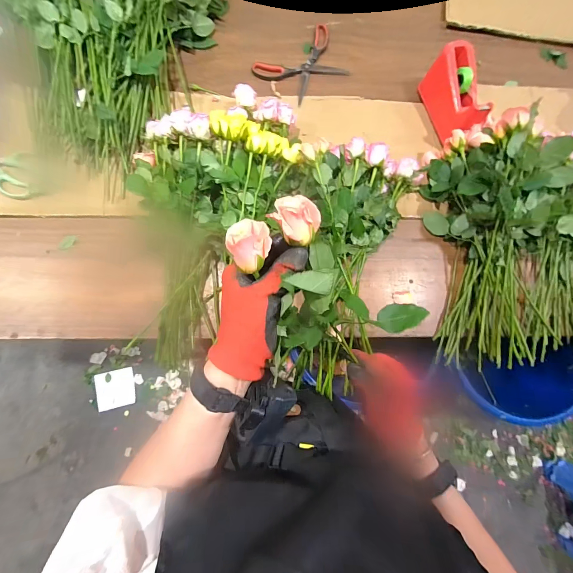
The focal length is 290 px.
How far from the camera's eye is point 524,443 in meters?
1.497

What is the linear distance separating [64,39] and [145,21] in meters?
0.181

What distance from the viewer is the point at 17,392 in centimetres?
120.9

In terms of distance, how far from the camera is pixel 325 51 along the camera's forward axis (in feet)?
2.553

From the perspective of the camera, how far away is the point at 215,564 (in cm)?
19.2

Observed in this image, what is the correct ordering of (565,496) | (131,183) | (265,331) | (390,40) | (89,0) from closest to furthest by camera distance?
(265,331)
(131,183)
(89,0)
(390,40)
(565,496)

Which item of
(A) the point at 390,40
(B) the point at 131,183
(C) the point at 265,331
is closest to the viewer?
(C) the point at 265,331

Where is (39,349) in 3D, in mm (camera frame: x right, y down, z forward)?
(-1051, 267, 1230)

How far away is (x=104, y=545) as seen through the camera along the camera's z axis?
23.5 cm

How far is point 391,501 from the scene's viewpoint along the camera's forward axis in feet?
0.882

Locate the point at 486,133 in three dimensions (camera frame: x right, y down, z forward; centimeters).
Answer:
(44.1, -33.7, 63.6)

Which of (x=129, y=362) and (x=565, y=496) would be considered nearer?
(x=129, y=362)

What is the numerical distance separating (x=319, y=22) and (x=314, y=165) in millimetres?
510

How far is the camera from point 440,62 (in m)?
0.693

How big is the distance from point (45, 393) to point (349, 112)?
1.553 meters

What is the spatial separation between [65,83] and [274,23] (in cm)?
54.7

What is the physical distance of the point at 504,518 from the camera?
4.828ft

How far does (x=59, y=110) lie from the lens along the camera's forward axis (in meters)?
0.637

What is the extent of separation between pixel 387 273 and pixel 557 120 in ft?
2.281

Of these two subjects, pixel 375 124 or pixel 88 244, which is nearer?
pixel 88 244

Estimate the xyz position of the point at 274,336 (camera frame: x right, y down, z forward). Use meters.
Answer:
(-0.012, 0.050, 0.289)

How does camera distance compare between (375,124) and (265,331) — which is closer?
(265,331)

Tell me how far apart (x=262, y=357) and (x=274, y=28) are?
0.912 m
